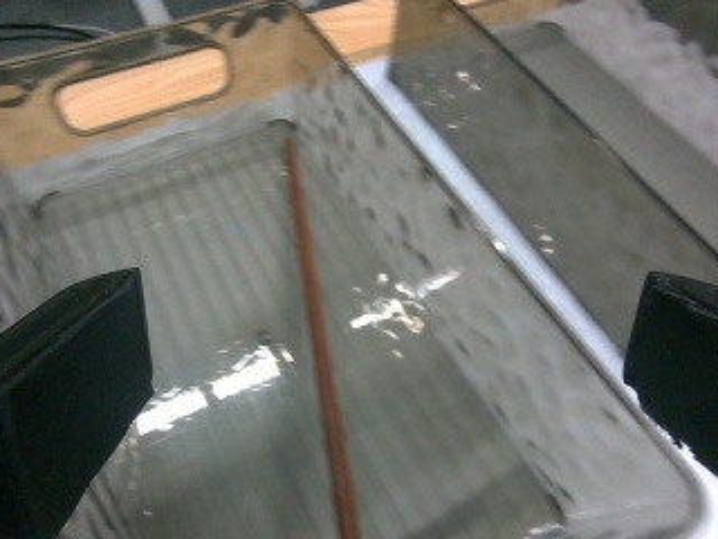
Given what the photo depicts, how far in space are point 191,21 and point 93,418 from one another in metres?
0.203

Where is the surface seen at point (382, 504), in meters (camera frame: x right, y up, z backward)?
(0.009, -0.093, -0.192)

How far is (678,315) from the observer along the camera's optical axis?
7.6 centimetres

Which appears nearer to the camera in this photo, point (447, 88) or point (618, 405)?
point (618, 405)

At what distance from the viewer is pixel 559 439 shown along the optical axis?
179 millimetres

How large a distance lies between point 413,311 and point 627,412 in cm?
10.8

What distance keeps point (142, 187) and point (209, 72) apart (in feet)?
0.356

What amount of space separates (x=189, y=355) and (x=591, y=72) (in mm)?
327

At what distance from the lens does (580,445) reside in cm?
17.0

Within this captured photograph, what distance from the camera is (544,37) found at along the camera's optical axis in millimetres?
366

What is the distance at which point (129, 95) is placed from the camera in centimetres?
30.5

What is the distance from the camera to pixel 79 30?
1302mm

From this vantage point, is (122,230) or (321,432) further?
(122,230)

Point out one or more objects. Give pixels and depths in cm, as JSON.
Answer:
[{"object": "brown chopstick", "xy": [313, 324], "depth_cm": 22.1}]

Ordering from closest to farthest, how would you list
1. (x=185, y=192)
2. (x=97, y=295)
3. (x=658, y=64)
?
1. (x=97, y=295)
2. (x=185, y=192)
3. (x=658, y=64)

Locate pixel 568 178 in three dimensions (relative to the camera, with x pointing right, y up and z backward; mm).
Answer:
(94, 41, -222)

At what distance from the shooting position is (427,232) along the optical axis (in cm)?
20.4

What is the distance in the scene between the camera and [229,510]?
0.185 m
